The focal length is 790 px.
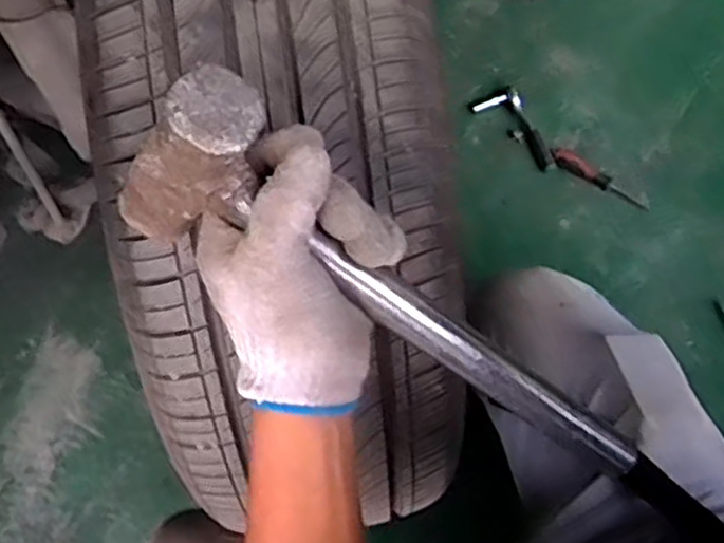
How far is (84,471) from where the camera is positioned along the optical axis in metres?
1.003

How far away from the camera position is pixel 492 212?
111.9cm

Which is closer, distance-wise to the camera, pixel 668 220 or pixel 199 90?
pixel 199 90

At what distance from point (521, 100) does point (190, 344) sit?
0.776m

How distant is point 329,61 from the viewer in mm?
440

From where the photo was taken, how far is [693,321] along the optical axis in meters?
0.991

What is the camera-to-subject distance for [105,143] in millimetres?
452

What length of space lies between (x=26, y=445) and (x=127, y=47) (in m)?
0.734

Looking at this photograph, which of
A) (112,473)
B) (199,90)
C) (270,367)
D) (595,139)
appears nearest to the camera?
(199,90)

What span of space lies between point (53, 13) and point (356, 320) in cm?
33.5

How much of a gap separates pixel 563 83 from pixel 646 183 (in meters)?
0.204

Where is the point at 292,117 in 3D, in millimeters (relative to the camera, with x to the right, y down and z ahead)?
(-38, -85, 439)

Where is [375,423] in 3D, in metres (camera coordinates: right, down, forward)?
(0.009, 0.098, 0.510)

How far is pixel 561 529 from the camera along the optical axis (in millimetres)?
628

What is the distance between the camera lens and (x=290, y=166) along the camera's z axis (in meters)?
0.370

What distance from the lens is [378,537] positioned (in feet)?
3.053

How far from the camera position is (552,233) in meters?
1.077

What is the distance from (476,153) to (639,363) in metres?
0.535

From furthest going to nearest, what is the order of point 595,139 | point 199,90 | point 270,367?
point 595,139 → point 270,367 → point 199,90

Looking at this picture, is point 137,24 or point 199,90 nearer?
point 199,90

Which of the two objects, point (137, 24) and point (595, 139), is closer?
point (137, 24)

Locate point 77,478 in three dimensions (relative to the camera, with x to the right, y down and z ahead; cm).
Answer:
(-35.3, 25.7, 99.9)

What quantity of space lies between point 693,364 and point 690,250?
0.511 ft
